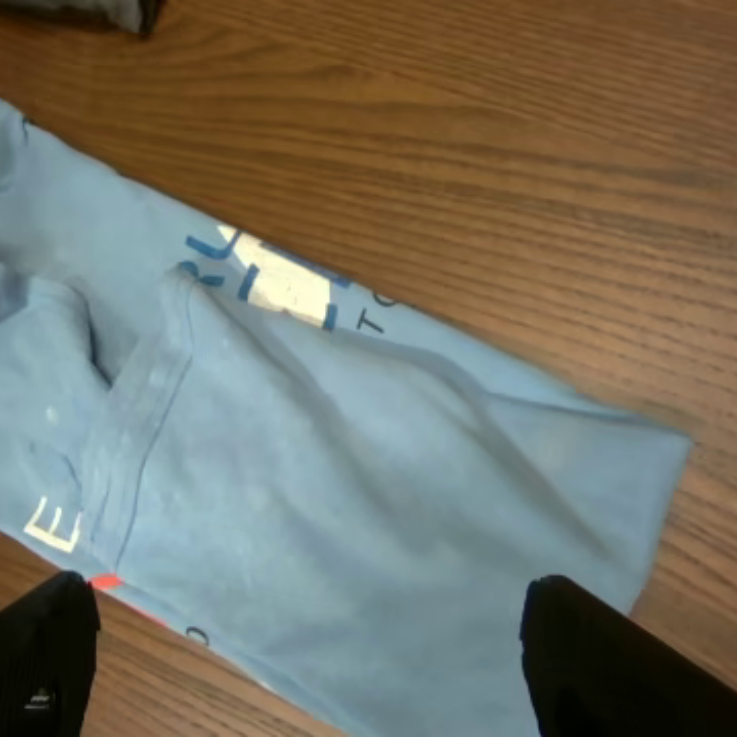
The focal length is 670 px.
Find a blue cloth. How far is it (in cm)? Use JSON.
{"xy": [246, 441], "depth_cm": 32.4}
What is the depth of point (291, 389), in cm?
32.5
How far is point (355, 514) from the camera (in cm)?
30.3
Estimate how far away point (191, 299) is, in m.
0.348
